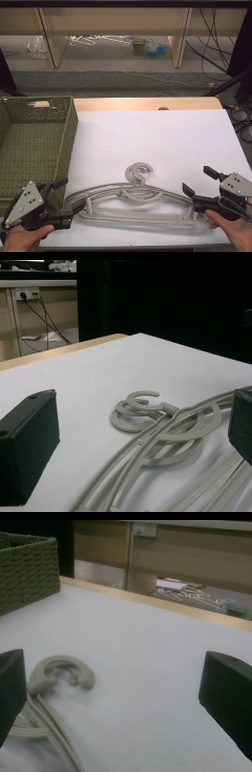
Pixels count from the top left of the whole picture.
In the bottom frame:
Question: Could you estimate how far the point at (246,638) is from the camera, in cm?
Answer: 40.2 cm

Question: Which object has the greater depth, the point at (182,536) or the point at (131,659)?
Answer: The point at (182,536)

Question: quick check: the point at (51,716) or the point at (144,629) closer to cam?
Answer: The point at (51,716)

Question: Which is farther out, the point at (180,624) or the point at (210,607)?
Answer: The point at (210,607)

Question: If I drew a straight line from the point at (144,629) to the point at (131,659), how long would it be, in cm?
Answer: 9.1 cm

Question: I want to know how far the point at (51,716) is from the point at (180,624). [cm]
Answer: 28.9 cm

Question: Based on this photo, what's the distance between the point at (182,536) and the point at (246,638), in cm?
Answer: 136.5 cm

